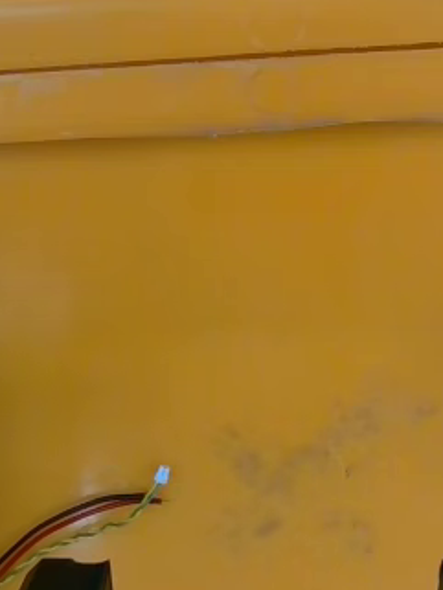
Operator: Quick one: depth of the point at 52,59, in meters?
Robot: 0.156 meters
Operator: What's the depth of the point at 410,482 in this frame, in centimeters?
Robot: 26.7 centimeters
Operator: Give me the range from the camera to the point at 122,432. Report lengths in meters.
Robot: 0.267 meters
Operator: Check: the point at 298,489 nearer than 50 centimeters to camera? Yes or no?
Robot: yes
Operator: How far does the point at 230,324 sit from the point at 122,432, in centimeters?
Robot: 5.8 centimeters
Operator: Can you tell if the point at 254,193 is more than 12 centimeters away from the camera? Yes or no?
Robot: yes
